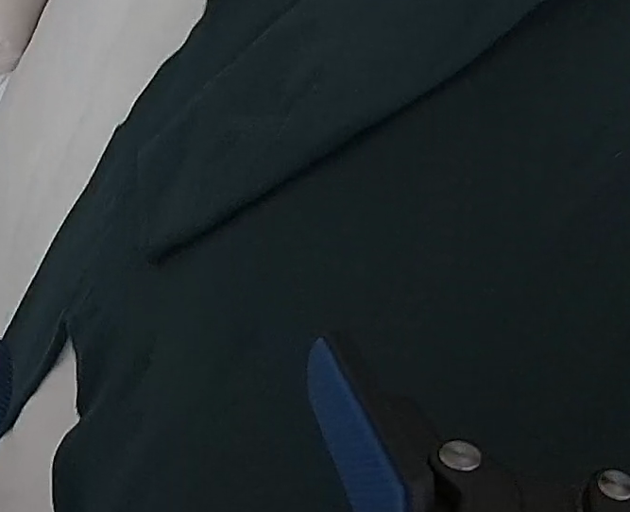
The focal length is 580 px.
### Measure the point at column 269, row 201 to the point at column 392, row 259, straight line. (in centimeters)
About 9.5 centimeters

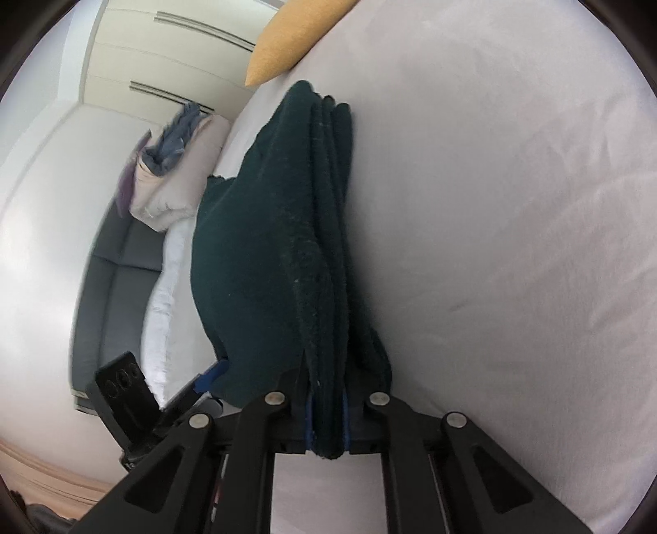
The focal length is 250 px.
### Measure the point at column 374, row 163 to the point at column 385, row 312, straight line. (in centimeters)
About 9.3 centimeters

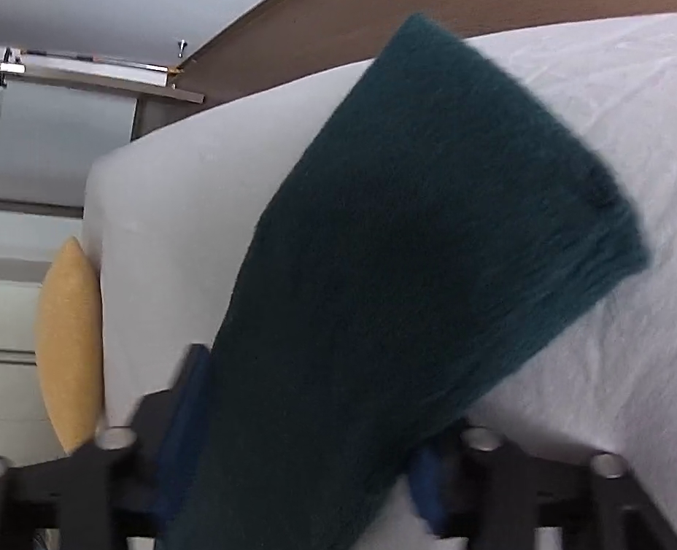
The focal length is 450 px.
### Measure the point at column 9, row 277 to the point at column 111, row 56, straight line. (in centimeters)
About 147.0 centimeters

